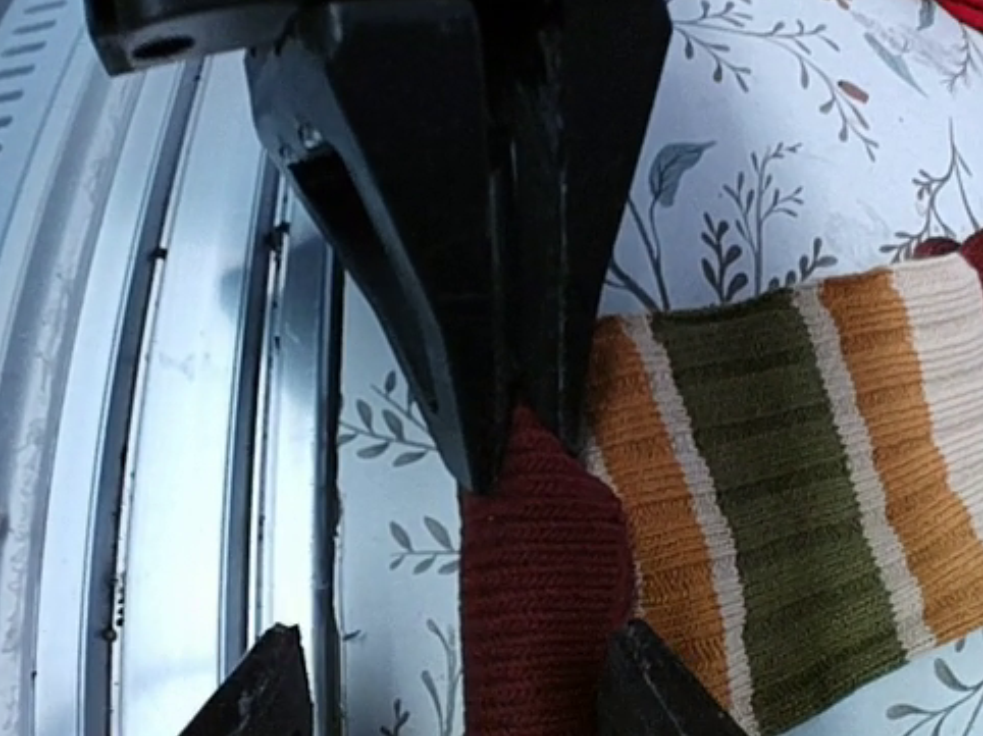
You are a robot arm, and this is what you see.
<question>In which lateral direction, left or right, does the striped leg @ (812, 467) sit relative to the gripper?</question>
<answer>right</answer>
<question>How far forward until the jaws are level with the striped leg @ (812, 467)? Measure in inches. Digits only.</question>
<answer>1.2</answer>
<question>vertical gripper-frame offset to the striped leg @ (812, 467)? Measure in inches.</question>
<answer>up: 0.3</answer>
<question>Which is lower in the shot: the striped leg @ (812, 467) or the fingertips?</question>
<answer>the fingertips</answer>
